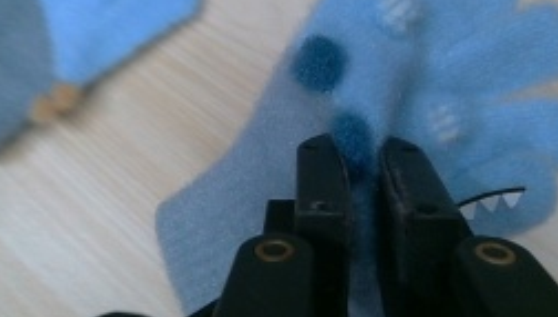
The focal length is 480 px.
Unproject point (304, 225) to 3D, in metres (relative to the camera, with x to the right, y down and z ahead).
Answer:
(0.004, 0.010, 0.074)

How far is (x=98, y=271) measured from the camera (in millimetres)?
179

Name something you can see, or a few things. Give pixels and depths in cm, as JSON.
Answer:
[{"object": "patterned glove", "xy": [459, 83], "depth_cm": 9.8}]

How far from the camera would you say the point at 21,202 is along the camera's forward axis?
0.187 m

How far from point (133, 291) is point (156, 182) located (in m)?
0.039

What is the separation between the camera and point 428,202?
0.075 meters

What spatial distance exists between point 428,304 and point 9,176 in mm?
172

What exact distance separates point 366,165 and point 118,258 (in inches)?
4.75

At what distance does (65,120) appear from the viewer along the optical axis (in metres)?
0.191

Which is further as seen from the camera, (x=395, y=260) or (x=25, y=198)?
(x=25, y=198)

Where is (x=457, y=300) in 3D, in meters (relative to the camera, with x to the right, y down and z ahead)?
(0.025, 0.020, 0.066)

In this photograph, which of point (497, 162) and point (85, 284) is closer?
point (497, 162)

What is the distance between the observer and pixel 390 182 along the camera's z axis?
8.2 cm

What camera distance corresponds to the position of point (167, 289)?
176mm

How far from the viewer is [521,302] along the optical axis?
57 mm

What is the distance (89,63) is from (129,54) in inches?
0.58

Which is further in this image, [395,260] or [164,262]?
[164,262]

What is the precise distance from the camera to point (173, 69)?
7.49 inches
